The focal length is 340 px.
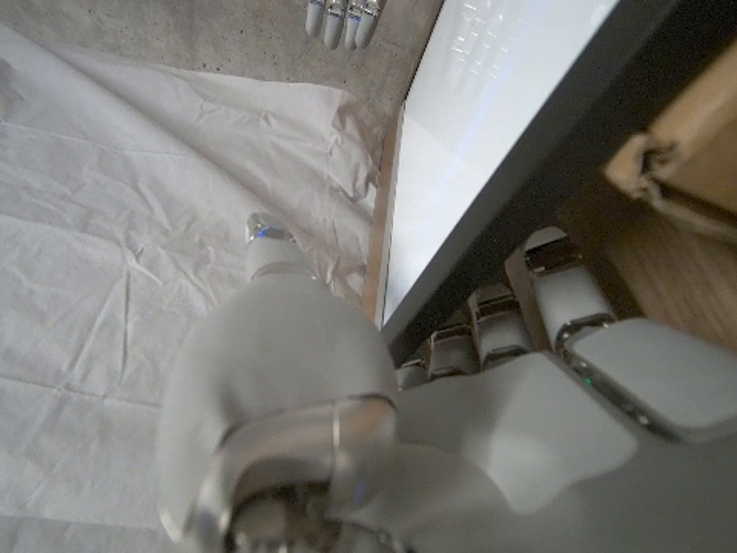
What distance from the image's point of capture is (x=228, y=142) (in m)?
0.721

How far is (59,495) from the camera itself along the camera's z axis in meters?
0.313

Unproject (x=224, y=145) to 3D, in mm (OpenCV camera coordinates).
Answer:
(-304, -252, 712)

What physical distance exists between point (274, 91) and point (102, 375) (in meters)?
0.662

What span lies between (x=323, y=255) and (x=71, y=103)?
551mm

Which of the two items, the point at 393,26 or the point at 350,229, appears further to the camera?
the point at 393,26

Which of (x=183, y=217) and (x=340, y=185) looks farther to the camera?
(x=340, y=185)

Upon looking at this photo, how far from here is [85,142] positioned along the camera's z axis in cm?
58.6

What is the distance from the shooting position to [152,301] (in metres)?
0.454

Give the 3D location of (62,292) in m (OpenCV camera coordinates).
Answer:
(-0.399, 0.020, 0.421)

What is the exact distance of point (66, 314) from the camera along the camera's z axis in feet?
1.340

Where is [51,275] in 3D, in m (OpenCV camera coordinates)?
(-0.420, -0.001, 0.428)

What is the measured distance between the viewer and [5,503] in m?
0.296

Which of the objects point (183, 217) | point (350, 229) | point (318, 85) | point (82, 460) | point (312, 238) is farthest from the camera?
point (318, 85)

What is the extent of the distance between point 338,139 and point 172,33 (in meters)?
0.467

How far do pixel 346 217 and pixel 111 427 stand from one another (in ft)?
1.643

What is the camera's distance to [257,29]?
2.593 feet

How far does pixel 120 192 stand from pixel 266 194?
0.786 feet

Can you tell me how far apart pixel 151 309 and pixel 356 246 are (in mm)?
364

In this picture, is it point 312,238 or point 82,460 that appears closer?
point 82,460

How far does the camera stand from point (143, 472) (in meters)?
0.349

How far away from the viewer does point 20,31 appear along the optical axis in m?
0.694

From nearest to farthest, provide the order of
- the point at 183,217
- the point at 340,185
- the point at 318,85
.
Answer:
1. the point at 183,217
2. the point at 340,185
3. the point at 318,85
